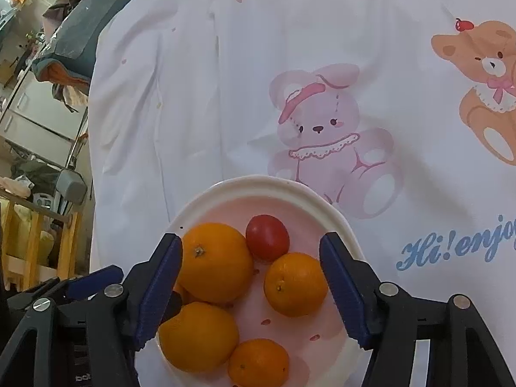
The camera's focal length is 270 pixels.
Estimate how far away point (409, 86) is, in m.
0.172
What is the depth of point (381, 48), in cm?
19.8
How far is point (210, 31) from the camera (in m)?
0.350
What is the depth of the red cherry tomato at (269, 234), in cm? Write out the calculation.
Real size ≈ 3.1 cm
Endpoints: (248, 248), (284, 226)
Size in pixels = sqrt((284 - 248)^2 + (248 - 226)^2) = 42 px
Depth = focal length * real size / size in pixels = 270 * 3.1 / 42 = 19.9 cm
